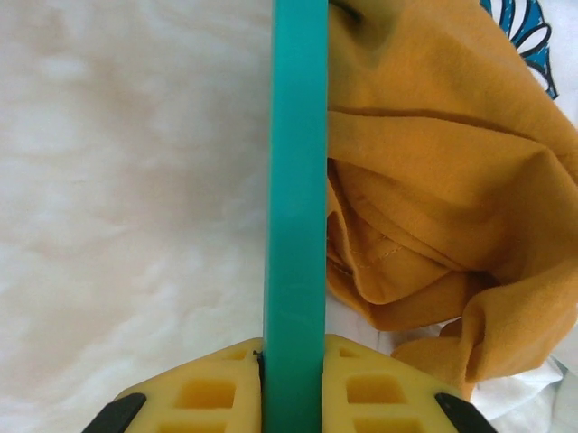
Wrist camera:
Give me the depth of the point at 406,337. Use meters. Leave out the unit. 0.204
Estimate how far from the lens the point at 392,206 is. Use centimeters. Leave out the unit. 16.7
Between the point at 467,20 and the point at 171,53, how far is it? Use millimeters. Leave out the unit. 133
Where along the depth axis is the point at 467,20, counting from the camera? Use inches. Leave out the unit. 5.3
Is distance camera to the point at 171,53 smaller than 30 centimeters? yes
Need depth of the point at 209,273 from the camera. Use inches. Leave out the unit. 6.8
